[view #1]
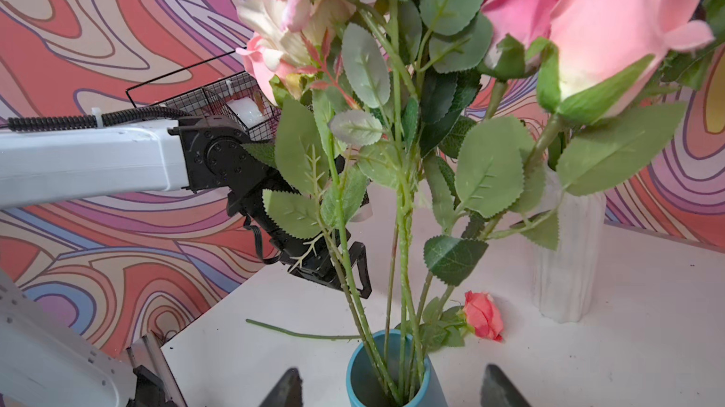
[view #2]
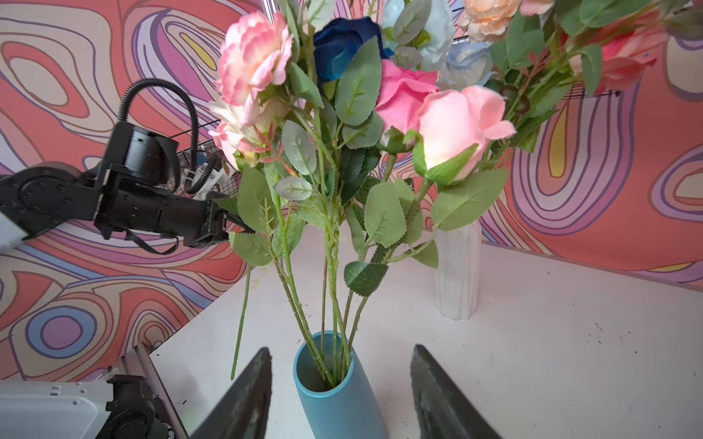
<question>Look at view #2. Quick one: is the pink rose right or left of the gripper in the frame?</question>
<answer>right</answer>
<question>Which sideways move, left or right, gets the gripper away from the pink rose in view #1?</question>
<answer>left</answer>
